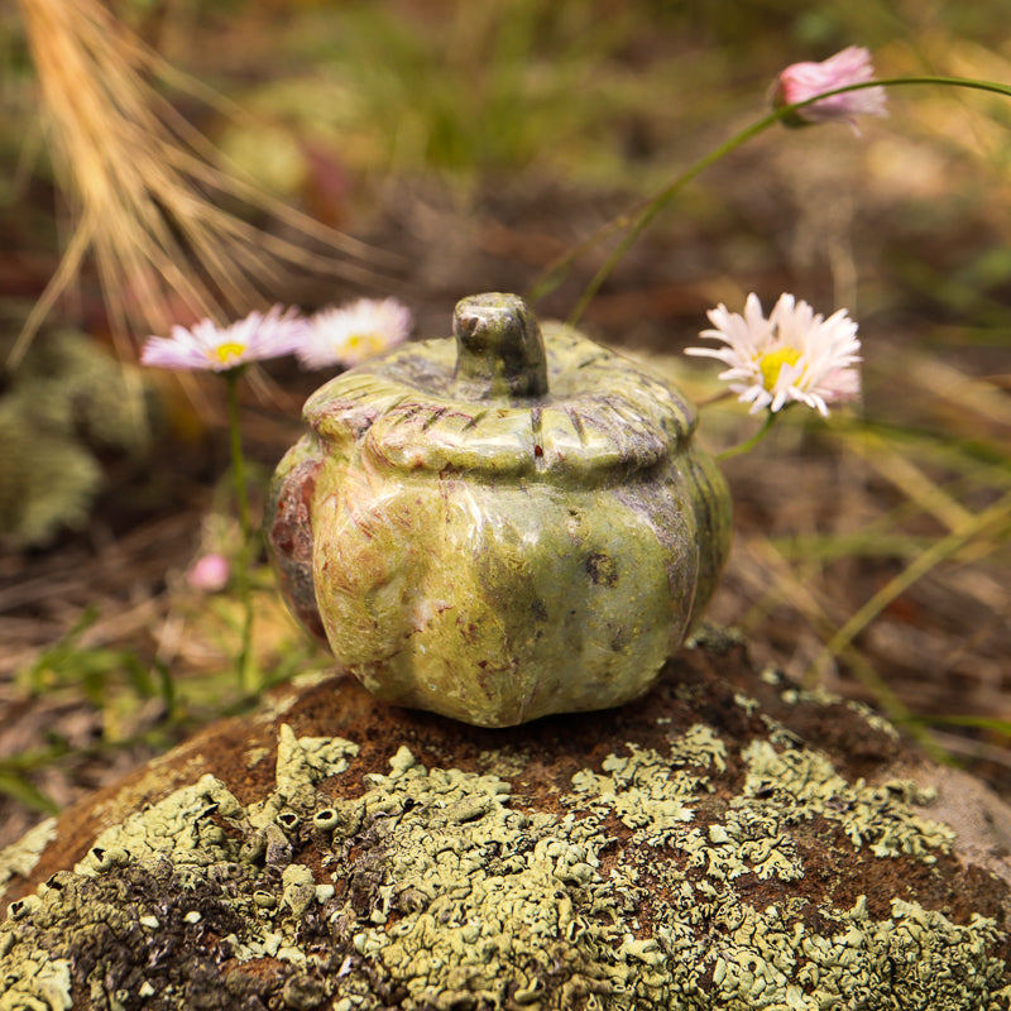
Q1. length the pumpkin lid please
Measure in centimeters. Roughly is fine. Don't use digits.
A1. four centimetres

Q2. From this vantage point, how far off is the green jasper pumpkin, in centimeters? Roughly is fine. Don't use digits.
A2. seventeen centimetres

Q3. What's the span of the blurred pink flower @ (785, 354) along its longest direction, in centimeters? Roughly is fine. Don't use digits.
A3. two centimetres

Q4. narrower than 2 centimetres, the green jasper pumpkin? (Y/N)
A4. N

